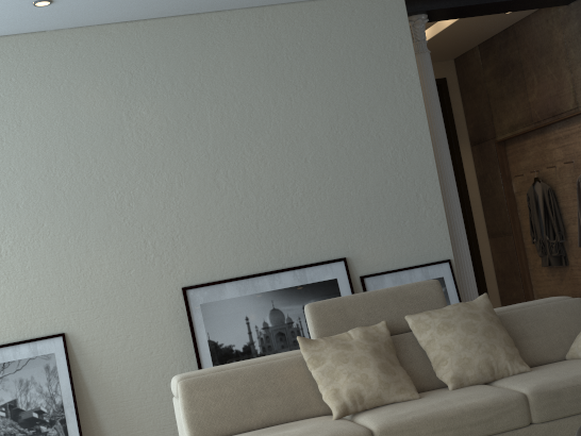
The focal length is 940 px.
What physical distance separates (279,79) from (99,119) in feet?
4.26

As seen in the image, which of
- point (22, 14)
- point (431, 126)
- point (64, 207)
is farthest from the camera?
point (431, 126)

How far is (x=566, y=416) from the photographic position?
459cm

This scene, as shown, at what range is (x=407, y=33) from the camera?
22.8 feet

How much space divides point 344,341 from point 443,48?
17.5 feet

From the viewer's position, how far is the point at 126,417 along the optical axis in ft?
20.4

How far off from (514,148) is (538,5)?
1.97 metres

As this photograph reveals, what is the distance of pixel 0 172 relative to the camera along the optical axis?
20.1 ft

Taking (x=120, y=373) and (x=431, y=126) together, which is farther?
(x=431, y=126)

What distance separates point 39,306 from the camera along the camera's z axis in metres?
6.12

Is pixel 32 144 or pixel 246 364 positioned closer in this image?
pixel 246 364

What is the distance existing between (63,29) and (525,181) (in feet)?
16.6

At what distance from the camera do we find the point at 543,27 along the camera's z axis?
8.53 metres

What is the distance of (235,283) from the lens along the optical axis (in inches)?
254

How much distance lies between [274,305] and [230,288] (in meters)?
0.32

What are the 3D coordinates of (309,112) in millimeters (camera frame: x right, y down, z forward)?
(131, -752, 6715)

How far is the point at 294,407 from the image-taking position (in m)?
4.78

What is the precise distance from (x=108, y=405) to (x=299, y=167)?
2090mm

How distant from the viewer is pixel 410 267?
6.79 metres

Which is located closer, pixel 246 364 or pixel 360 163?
pixel 246 364

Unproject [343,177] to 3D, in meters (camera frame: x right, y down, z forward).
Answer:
(0.37, -0.29, 6.74)

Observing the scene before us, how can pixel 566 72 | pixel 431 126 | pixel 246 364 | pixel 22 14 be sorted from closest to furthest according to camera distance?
pixel 246 364 → pixel 22 14 → pixel 431 126 → pixel 566 72

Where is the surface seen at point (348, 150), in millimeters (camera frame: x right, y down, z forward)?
(413, -483, 6763)
